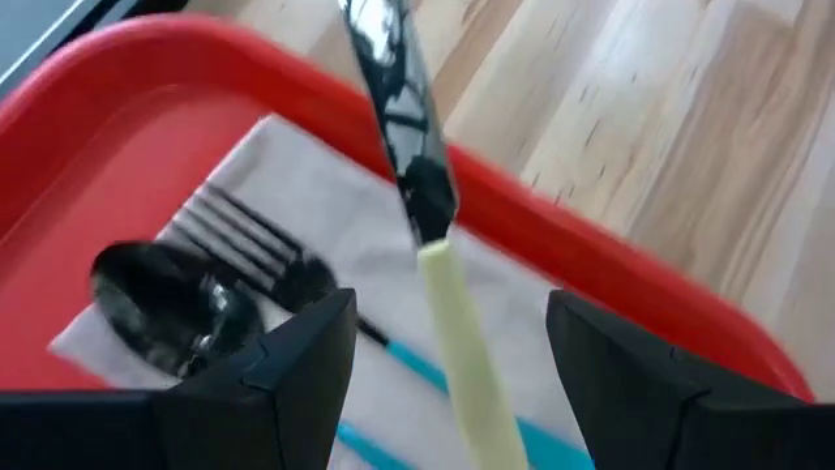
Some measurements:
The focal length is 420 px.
Quick one: lateral offset from the jaws to the fork at pixel <288, 273>?
(1) left by 6.4 centimeters
(2) right by 6.4 centimeters

(1) left by 6.4 centimeters

Quick one: lateral offset from the jaws to the white napkin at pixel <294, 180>?
(1) left by 6.4 centimeters
(2) right by 6.4 centimeters

(1) left by 6.4 centimeters

Quick one: lateral offset from the jaws to the black spoon?
(1) right by 9.7 centimeters
(2) left by 9.7 centimeters

(2) left by 9.7 centimeters

Camera frame question: should the TCP go up or down to point at the white napkin?
(1) up
(2) down

(1) up

How far forward of the tool tip is the white napkin, along the tool axis?
(1) 37.7 centimeters
(2) 3.8 centimeters
(3) 17.6 centimeters
(4) 8.2 centimeters

(4) 8.2 centimeters

